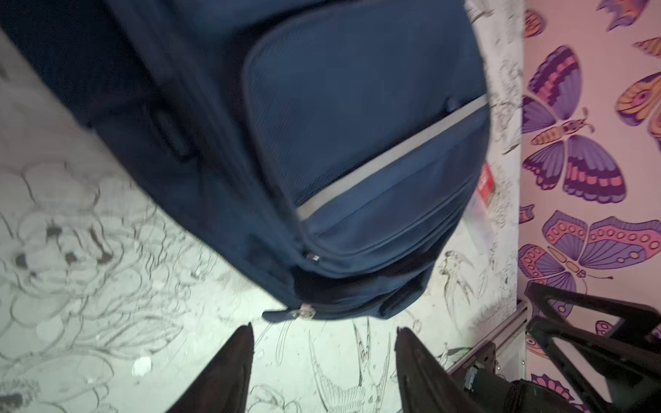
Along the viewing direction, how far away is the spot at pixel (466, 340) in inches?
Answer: 18.1
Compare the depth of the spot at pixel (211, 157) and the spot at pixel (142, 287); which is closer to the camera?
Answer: spot at pixel (211, 157)
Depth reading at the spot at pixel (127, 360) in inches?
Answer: 6.5
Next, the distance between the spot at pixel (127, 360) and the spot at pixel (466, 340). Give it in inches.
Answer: 19.7
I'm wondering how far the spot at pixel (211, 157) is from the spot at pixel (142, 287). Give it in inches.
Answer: 4.0
